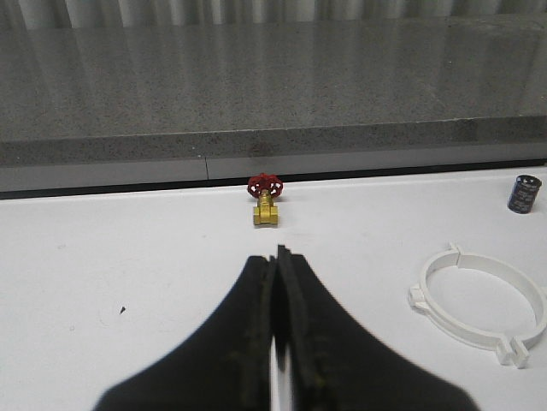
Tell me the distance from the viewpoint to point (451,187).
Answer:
Estimated at 62.7 cm.
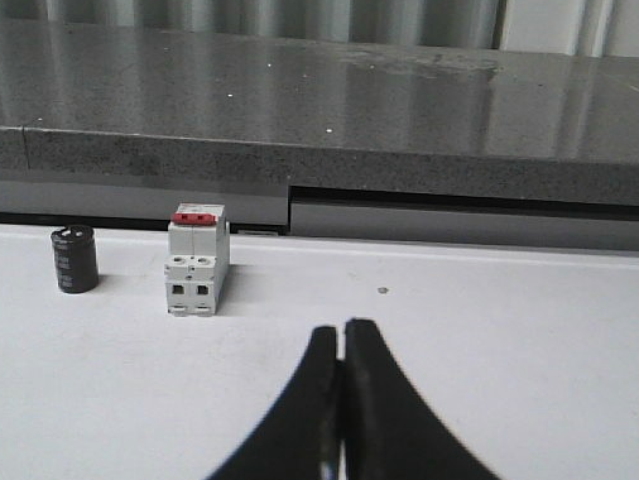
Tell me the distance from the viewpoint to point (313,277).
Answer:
Estimated at 53.4 cm.
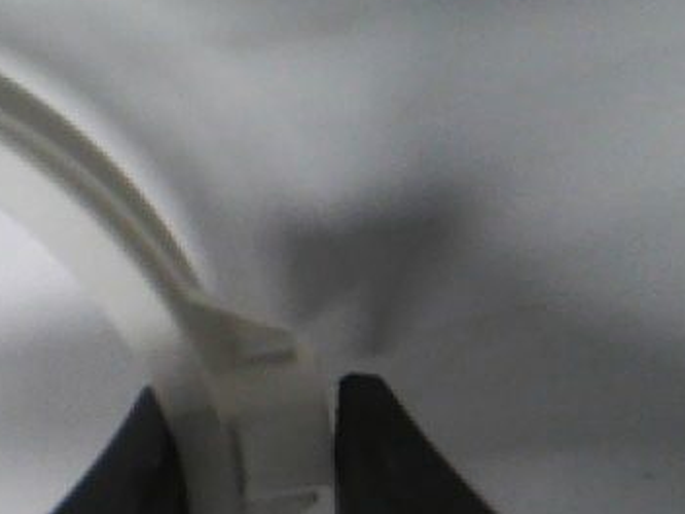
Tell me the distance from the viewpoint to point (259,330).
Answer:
Estimated at 10.7 cm.
